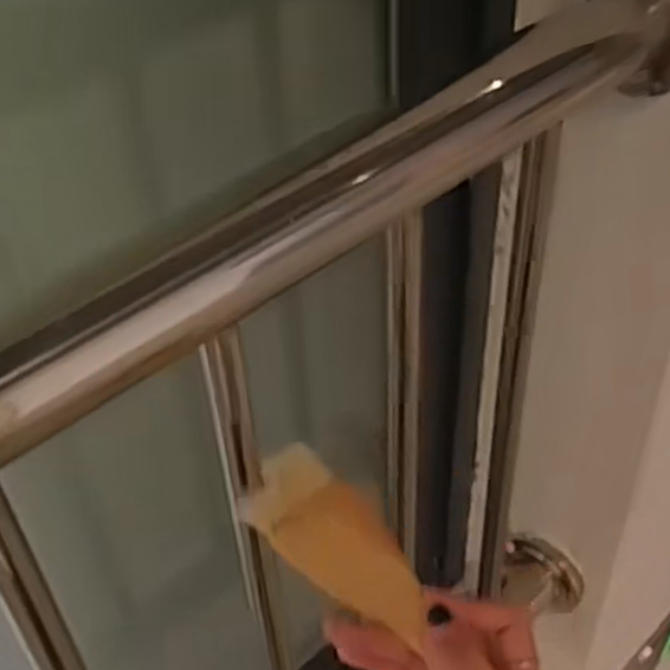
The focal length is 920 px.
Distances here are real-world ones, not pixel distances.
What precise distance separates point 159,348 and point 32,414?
55mm

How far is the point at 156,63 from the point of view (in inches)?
22.94

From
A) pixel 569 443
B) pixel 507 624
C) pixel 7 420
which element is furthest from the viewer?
pixel 569 443

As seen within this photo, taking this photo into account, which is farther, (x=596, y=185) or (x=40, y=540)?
(x=40, y=540)

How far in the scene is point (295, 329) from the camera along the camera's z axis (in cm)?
81.9

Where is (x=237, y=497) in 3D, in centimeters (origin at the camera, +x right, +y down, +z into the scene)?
(-4.8, 8.0, 45.5)

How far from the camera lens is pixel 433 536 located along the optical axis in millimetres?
935

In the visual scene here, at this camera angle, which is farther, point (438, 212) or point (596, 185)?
point (438, 212)

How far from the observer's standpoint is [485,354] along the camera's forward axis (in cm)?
78.5

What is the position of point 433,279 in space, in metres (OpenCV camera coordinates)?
(0.077, -0.042, 0.718)

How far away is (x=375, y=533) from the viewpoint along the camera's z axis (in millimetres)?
445

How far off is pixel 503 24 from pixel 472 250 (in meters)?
0.17

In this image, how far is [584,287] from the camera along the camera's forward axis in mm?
679

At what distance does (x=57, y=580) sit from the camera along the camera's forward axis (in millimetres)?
703

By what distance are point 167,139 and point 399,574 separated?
1.058 feet

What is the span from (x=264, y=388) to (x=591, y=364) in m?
0.30

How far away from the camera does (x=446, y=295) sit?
0.72 m

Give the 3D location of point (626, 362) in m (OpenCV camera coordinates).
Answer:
(0.218, 0.021, 0.689)

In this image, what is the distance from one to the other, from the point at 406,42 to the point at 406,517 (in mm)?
299

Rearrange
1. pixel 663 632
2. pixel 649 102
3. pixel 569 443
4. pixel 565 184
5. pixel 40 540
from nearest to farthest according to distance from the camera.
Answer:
1. pixel 649 102
2. pixel 565 184
3. pixel 40 540
4. pixel 569 443
5. pixel 663 632

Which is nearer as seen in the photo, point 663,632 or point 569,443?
point 569,443

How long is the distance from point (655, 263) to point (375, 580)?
0.31m

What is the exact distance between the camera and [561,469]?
2.616ft
